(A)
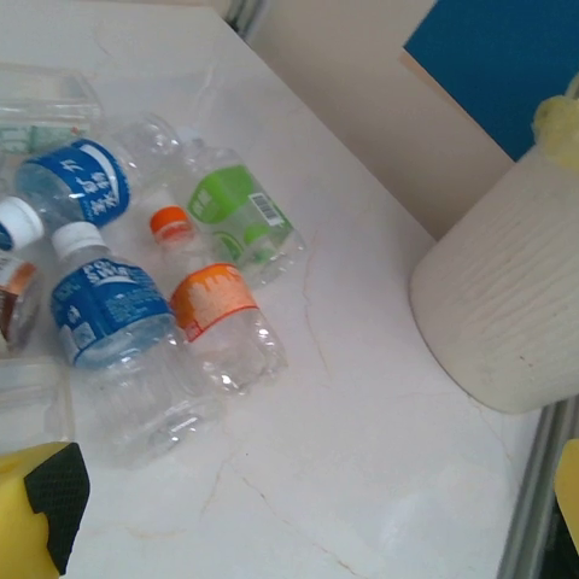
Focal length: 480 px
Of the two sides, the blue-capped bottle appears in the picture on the left.
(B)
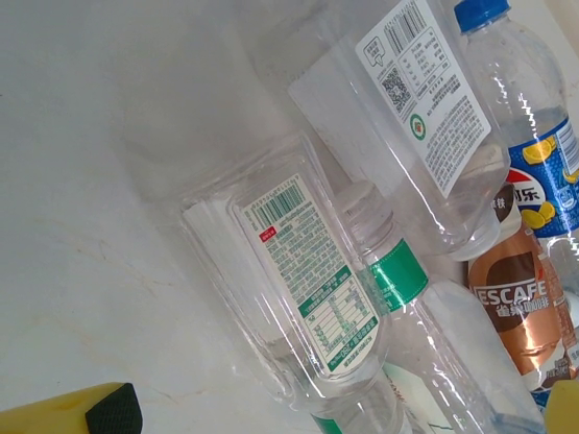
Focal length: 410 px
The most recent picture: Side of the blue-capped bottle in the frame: right.
